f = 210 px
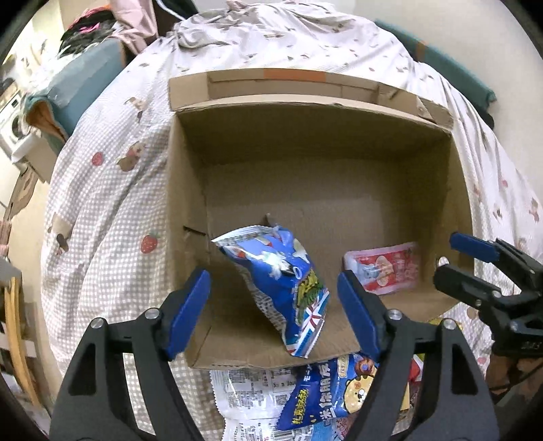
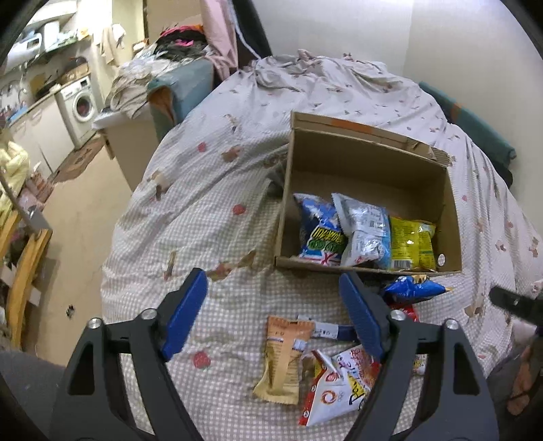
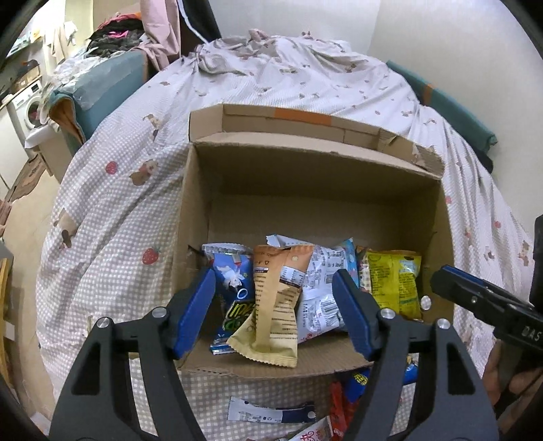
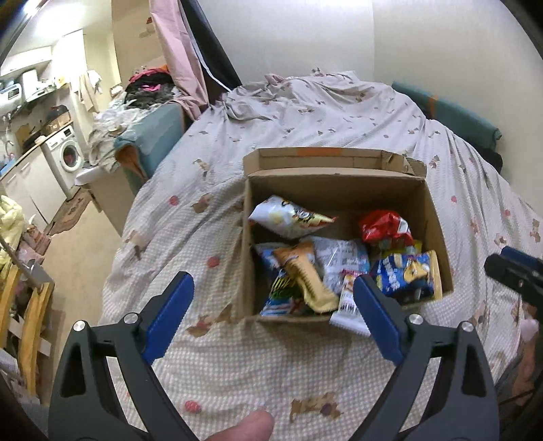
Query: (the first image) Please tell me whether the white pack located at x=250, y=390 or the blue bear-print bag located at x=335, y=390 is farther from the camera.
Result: the white pack
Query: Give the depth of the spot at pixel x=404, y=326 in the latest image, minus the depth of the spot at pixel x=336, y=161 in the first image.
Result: -0.180 m
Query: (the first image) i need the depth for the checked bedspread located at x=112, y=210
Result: approximately 0.226 m
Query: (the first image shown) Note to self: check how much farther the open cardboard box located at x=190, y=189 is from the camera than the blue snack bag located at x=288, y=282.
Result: approximately 0.024 m
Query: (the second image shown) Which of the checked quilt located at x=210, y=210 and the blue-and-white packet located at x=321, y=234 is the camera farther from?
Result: the checked quilt
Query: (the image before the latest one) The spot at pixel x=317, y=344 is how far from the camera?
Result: approximately 0.179 m
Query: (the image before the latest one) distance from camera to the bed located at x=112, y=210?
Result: approximately 0.246 m
